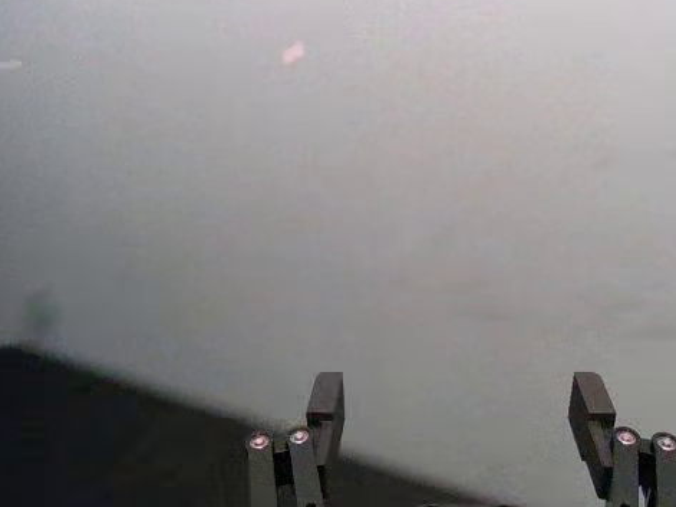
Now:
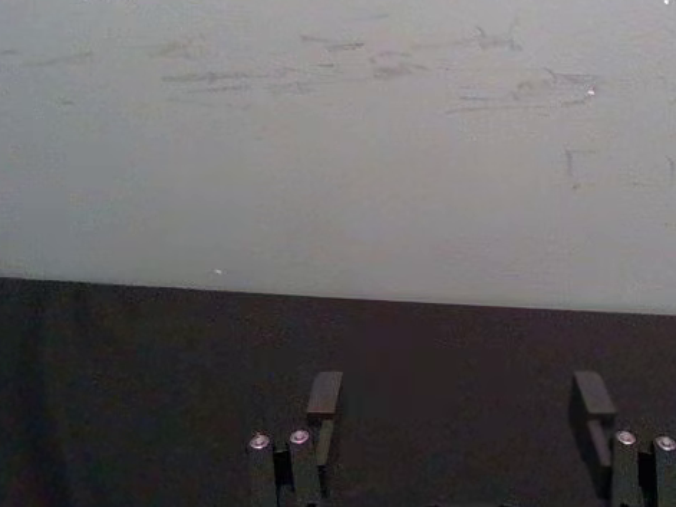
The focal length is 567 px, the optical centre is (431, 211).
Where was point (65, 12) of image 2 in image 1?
[393, 247]
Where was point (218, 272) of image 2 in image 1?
[475, 474]
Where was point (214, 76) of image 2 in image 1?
[501, 311]
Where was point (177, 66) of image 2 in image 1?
[471, 299]
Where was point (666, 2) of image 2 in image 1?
out of view
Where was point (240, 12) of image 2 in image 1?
[532, 265]
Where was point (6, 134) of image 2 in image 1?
[330, 327]
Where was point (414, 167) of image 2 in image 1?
out of view
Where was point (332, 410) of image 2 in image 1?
on the gripper
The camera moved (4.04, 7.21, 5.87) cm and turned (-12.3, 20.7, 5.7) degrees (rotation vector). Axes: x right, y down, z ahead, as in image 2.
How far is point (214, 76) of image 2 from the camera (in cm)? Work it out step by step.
Same point in image 1: (501, 311)
Lens distortion: small
Without the rotation = (501, 311) rotated by (12.3, -20.7, -5.7) degrees = (297, 191)
Parallax in y = 191 - 76 = 115 px
Pixels from centre = 191 - 211 = -20 px
Depth = (focal length · move down - pixels from centre · move ahead) / parallax = (567 · 7.21 - (-20) · 5.87) / 115 = (4088.07 - (-117.4)) / 115 = 4205.47 / 115 = 36.6 cm
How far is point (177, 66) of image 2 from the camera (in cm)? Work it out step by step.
Same point in image 1: (471, 299)
Lens distortion: small
Without the rotation = (471, 299) rotated by (12.3, -20.7, -5.7) degrees = (264, 182)
Parallax in y = 182 - 66 = 116 px
Pixels from centre = 182 - 211 = -29 px
Depth = (focal length · move down - pixels from centre · move ahead) / parallax = (567 · 7.21 - (-29) · 5.87) / 116 = (4088.07 - (-170.23)) / 116 = 4258.3 / 116 = 36.7 cm
